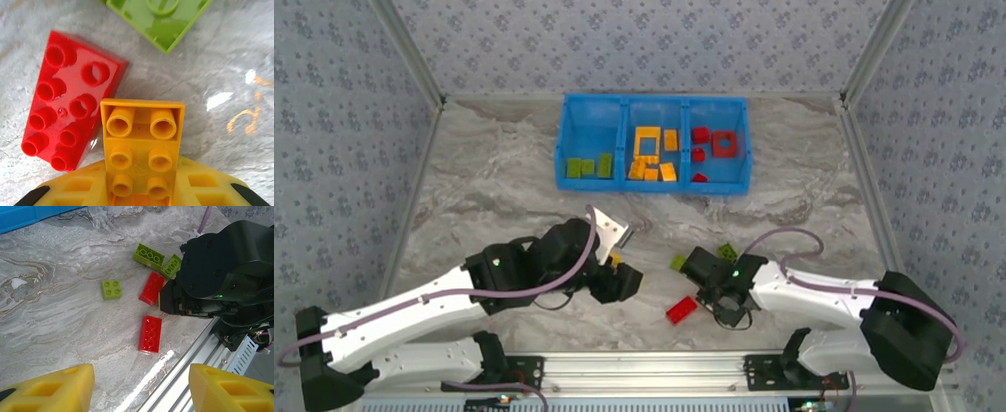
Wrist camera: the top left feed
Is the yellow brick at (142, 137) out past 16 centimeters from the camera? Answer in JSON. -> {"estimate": false}
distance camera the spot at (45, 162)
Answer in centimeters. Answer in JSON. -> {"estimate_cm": 11.3}
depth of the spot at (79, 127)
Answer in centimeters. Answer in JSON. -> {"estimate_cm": 7.8}
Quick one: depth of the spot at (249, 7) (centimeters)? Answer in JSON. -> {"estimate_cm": 6.9}
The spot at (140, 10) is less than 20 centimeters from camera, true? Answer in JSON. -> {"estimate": true}
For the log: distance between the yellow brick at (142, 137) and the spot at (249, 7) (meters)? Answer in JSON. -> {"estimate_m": 0.070}
